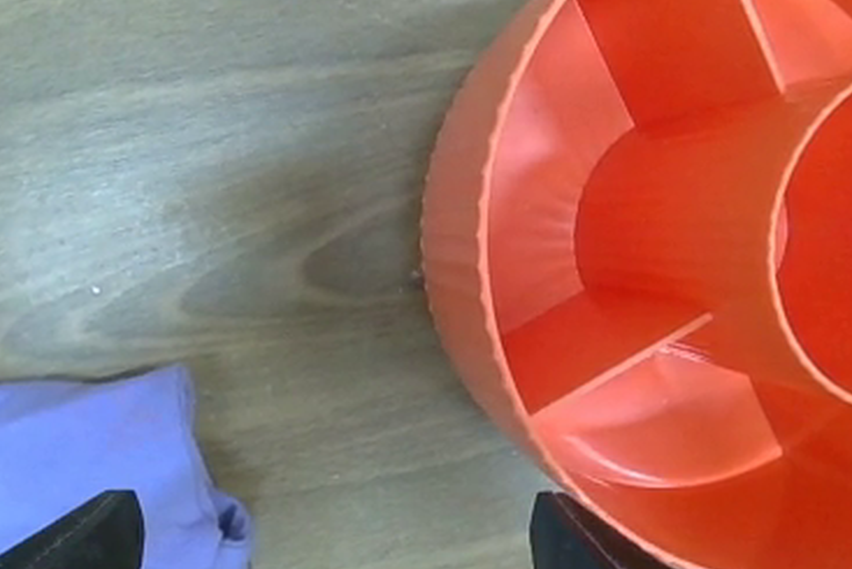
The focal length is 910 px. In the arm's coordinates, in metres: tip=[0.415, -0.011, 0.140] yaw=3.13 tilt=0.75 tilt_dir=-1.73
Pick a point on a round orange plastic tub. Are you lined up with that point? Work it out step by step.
Round orange plastic tub: at (767, 224)
Where the gripper would land, going straight down: (295, 405)
Error right in the picture ≈ 0.073 m
Error up in the picture ≈ 0.047 m
Picture right, in the arm's axes = (cos(yaw), sin(yaw)) = (cos(3.13), sin(3.13)) = (-1.000, 0.012)
Picture up, in the arm's axes = (-sin(yaw), cos(yaw)) = (-0.012, -1.000)
Move = error right * picture right + error up * picture up = 0.073 * (-1.000, 0.012) + 0.047 * (-0.012, -1.000) = (-0.074, -0.046) m
Target = tip + move = (0.415, -0.011) + (-0.074, -0.046) = (0.341, -0.057) m
Length of the move = sqrt((-0.074)^2 + (-0.046)^2) = 0.087 m
Lined up (within 0.02 m)? 0.087 >= 0.02, so no
